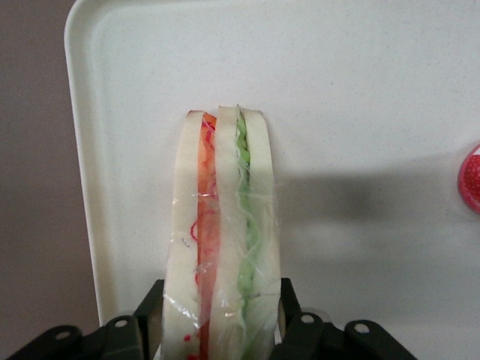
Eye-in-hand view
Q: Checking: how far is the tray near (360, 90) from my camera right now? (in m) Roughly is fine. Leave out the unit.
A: 0.17
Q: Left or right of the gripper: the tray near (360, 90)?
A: right
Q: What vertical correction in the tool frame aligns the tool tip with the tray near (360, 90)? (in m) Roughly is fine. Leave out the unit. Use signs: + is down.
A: -0.10
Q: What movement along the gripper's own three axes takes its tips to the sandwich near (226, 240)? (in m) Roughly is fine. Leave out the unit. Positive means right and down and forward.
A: (+0.01, -0.04, -0.04)
